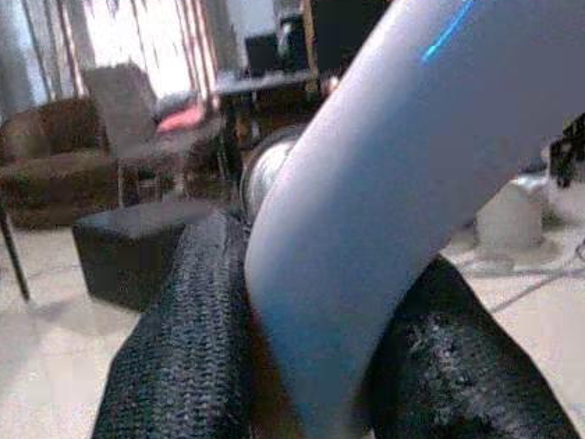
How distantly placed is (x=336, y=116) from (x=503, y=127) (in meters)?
0.020

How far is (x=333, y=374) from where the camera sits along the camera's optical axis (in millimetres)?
73

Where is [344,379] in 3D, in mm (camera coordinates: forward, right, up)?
(73, 6, -20)

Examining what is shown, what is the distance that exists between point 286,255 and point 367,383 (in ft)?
0.063

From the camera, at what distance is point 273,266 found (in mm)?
74

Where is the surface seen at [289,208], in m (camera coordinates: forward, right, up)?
(0.073, -0.001, 0.001)

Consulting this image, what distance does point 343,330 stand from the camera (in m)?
0.071

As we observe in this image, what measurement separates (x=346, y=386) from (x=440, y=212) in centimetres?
2.5

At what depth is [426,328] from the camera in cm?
6.7

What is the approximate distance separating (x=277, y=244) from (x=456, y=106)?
27 mm

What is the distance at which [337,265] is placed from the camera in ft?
0.225

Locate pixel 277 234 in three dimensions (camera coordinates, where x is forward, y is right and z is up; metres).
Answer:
(0.074, -0.002, -0.002)

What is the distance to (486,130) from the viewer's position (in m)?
0.064

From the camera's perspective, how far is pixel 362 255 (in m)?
0.068

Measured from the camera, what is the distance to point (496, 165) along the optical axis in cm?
6.7

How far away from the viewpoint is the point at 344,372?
73 mm
